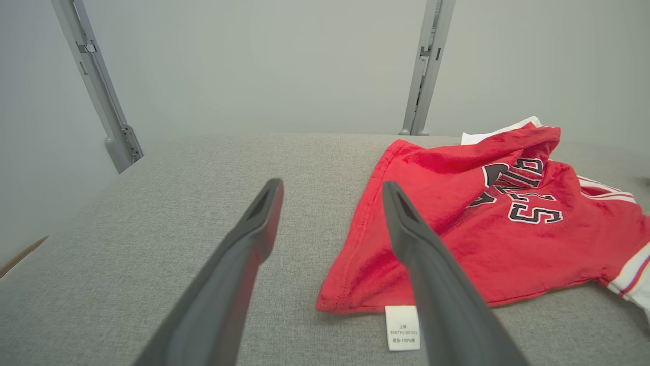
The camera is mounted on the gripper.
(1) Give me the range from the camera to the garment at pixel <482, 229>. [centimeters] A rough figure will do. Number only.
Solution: 26
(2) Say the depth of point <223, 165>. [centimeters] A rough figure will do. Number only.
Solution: 39
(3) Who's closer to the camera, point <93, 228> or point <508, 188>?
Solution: point <93, 228>
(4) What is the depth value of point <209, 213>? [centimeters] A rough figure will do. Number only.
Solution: 30
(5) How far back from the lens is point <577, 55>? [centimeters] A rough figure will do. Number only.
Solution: 70
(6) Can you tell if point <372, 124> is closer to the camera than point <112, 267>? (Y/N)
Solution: N
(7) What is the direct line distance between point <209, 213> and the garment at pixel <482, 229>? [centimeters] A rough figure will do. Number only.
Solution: 31
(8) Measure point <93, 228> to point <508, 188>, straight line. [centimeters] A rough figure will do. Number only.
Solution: 53
